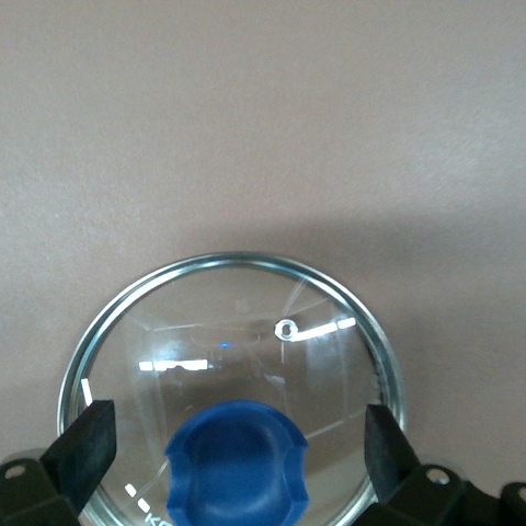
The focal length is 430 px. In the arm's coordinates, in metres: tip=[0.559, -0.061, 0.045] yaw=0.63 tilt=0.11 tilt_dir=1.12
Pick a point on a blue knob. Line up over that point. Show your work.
Blue knob: at (237, 467)
Spot straight below the gripper: (240, 421)
Error right in the picture ≈ -0.002 m
Error up in the picture ≈ -0.018 m
Picture right, in the arm's axes = (cos(yaw), sin(yaw)) = (cos(0.63), sin(0.63)) = (0.808, 0.589)
Picture up, in the arm's axes = (-sin(yaw), cos(yaw)) = (-0.589, 0.808)
Move = error right · picture right + error up · picture up = -0.002 · (0.808, 0.589) + (-0.018) · (-0.589, 0.808) = (0.009, -0.016) m
New position = tip + move = (0.559, -0.061) + (0.009, -0.016) = (0.568, -0.077) m
Length of the move = √(0.009² + (-0.016)²) = 0.018 m
Lined up before the move (within 0.02 m)? 0.018 < 0.02, so yes
